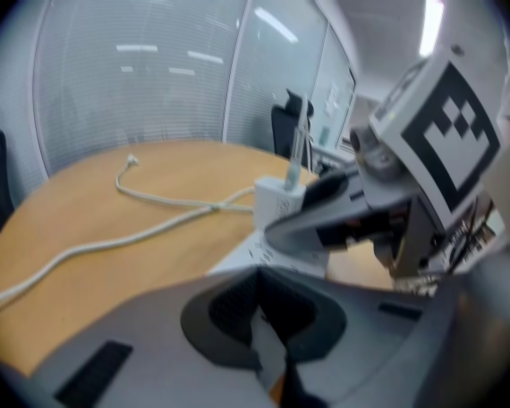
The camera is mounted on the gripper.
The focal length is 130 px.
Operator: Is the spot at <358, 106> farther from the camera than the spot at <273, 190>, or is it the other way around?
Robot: The spot at <358, 106>.
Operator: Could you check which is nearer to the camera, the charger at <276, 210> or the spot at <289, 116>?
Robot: The charger at <276, 210>.
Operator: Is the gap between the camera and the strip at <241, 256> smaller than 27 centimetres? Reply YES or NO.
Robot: YES.
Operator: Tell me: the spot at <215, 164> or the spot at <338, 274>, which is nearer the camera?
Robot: The spot at <338, 274>.
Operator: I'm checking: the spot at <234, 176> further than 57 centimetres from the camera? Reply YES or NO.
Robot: NO.
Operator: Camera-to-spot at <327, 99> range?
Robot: 146.5 centimetres.
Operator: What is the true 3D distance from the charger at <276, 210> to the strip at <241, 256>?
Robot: 5.7 centimetres.
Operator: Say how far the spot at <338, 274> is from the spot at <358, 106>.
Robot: 406.8 centimetres.
